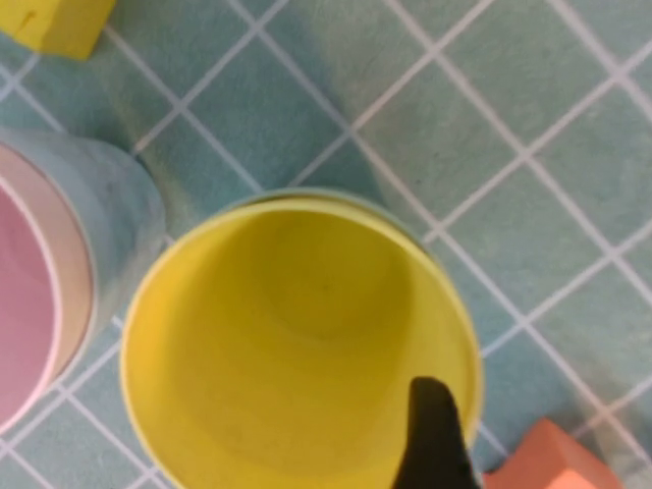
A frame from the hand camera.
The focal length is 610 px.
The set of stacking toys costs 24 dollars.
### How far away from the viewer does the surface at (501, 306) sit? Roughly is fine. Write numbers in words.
Nine inches

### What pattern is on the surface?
It has a grid of pale lines forming squares.

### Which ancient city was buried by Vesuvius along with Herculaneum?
Pompeii

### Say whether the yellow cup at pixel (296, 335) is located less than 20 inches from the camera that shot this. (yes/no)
Yes

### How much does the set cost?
24 dollars

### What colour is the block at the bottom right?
The block is orange-red.

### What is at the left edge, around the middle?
A cup with a pink inside

